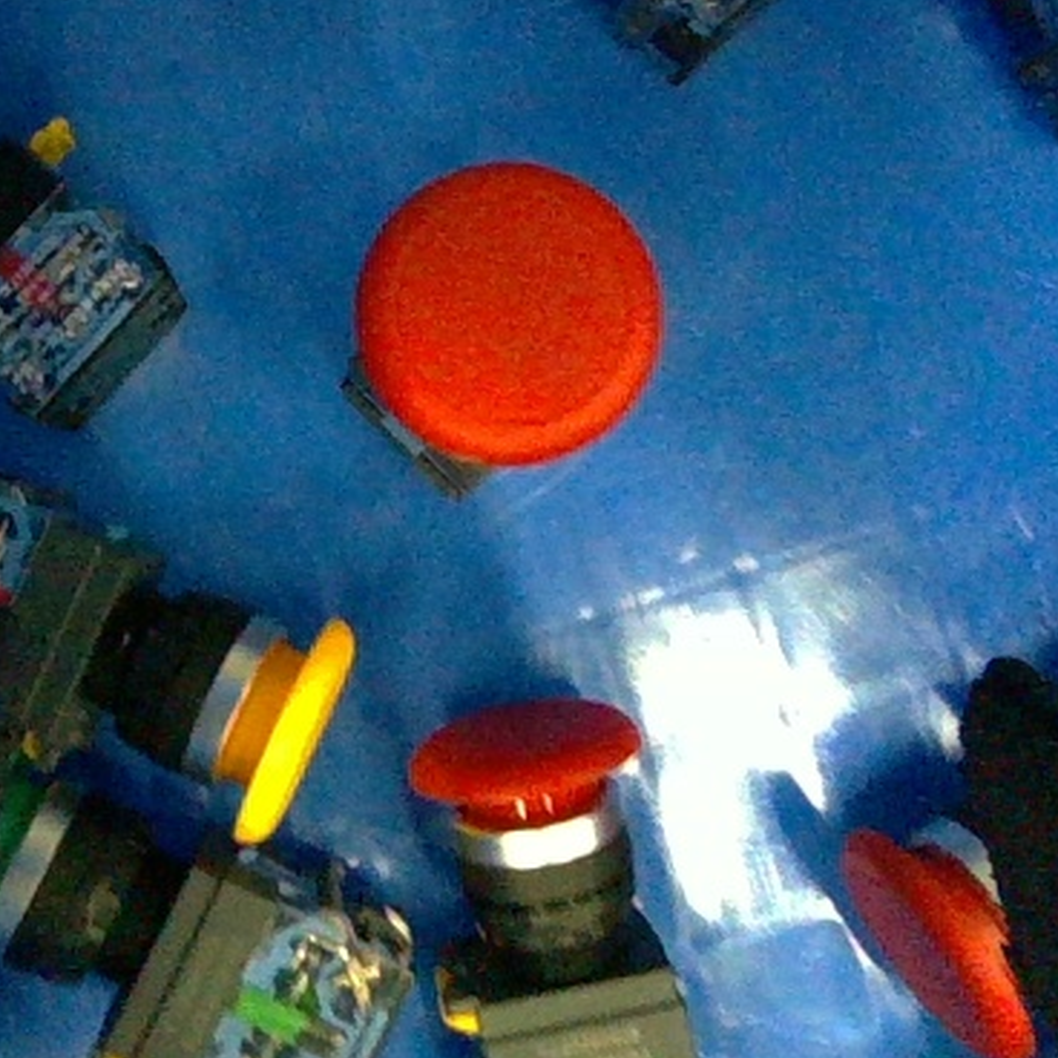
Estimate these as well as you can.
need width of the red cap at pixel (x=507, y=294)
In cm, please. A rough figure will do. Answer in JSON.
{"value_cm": 4}
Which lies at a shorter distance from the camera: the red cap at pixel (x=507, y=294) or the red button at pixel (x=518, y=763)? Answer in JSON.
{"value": "red cap"}
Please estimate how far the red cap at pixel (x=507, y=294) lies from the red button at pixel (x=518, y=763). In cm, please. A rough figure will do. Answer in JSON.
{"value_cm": 8}
